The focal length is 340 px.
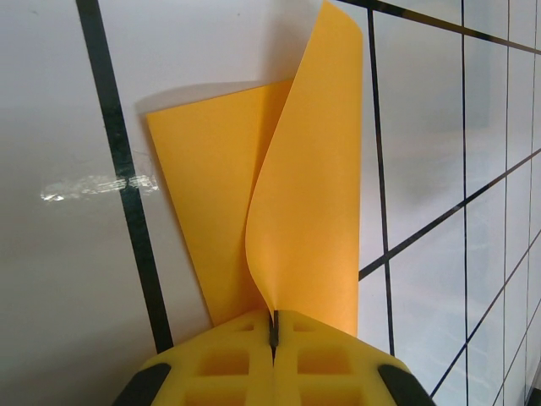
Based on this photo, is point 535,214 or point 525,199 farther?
point 535,214

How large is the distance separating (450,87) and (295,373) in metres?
0.178

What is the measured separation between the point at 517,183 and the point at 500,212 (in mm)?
62

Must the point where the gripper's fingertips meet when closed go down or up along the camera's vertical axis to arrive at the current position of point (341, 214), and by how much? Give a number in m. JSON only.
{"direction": "up", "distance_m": 0.031}

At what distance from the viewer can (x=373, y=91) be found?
0.419 feet

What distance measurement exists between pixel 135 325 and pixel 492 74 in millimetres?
269

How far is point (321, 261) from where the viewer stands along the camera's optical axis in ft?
0.333

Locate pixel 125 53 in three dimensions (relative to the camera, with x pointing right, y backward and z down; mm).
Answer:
(-28, -66, -30)

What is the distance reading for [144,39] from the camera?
68mm

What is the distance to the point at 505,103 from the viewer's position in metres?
0.259

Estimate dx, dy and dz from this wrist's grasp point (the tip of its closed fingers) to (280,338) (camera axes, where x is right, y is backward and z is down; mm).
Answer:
(1, 20, -5)

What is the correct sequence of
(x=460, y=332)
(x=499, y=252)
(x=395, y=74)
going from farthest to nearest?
(x=499, y=252) > (x=460, y=332) > (x=395, y=74)

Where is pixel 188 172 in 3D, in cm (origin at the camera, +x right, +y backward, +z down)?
(-1.8, -7.6, -0.7)

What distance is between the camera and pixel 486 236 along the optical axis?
0.245 meters

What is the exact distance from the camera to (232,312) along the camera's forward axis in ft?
0.288

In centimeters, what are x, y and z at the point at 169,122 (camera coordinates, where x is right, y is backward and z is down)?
(-2.2, -7.2, -1.8)

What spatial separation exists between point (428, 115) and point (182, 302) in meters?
0.146

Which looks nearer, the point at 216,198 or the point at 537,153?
the point at 216,198

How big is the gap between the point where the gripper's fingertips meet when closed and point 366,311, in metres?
0.057

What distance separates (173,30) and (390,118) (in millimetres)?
97

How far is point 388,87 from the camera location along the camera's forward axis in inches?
5.32

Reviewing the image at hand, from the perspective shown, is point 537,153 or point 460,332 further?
point 537,153

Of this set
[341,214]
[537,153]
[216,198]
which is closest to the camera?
[216,198]

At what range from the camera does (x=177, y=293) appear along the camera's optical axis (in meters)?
0.077

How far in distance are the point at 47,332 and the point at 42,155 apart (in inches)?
1.25

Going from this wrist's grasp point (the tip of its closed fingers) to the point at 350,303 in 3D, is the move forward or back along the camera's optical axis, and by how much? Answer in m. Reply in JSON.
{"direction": "forward", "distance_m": 0.021}

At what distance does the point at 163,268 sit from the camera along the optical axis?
7.4 centimetres
